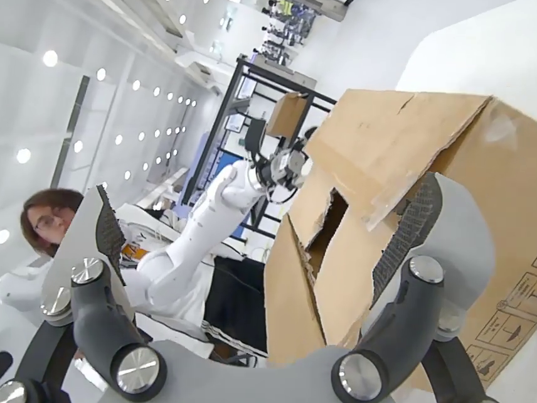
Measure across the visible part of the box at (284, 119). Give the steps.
Physical size: about 21.9 cm
Opposite edges: (278, 136), (295, 92)
Apparent size = sqrt((295 - 278)^2 + (136 - 92)^2) = 47 px
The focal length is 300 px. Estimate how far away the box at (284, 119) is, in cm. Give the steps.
Depth = focal length * physical size / apparent size = 300 * 21.9 / 47 = 139.8 cm
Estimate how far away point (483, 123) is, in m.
0.188
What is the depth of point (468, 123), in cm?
19.2
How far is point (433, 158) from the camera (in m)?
0.205
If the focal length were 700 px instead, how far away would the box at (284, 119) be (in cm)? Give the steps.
Depth = focal length * physical size / apparent size = 700 * 21.9 / 47 = 326.2 cm
